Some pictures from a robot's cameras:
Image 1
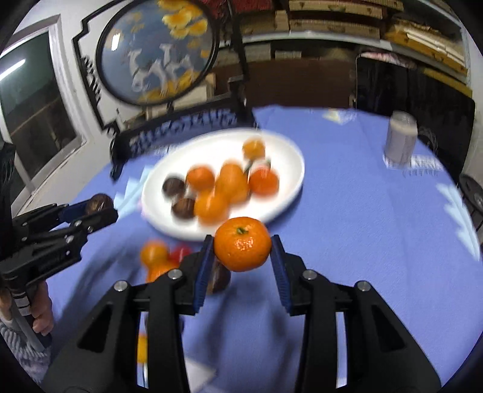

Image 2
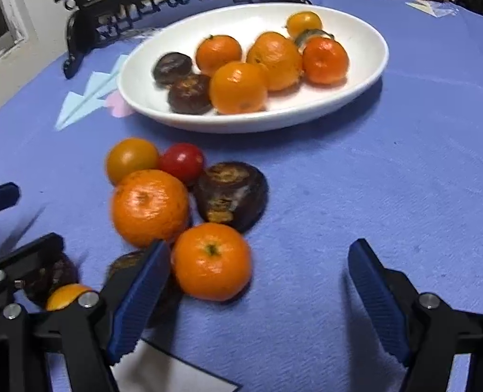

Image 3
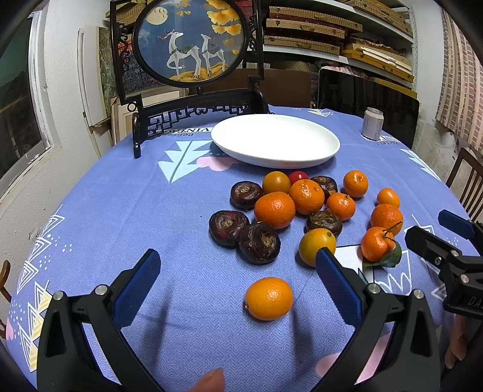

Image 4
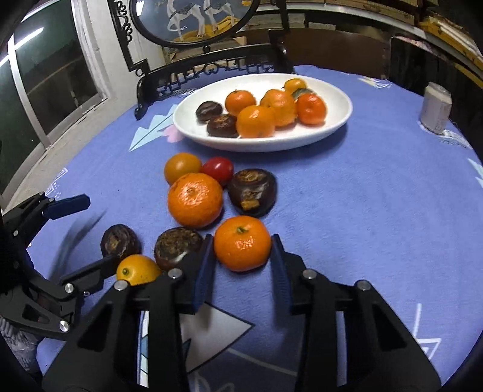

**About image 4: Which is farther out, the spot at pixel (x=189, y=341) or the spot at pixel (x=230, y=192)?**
the spot at pixel (x=230, y=192)

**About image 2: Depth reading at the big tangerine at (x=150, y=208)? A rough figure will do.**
0.14 metres

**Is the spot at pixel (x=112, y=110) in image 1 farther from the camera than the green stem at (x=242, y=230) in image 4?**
yes

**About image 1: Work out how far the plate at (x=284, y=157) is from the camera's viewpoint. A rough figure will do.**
0.30 metres

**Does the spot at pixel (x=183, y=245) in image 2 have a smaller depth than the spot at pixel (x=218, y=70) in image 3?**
yes

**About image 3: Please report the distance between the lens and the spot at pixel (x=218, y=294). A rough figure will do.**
0.15 metres

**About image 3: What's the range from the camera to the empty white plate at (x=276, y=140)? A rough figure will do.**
0.38 metres

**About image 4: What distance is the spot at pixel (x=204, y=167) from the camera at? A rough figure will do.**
0.16 metres

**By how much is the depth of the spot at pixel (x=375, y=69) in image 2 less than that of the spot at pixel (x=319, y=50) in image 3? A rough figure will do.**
0.67 metres

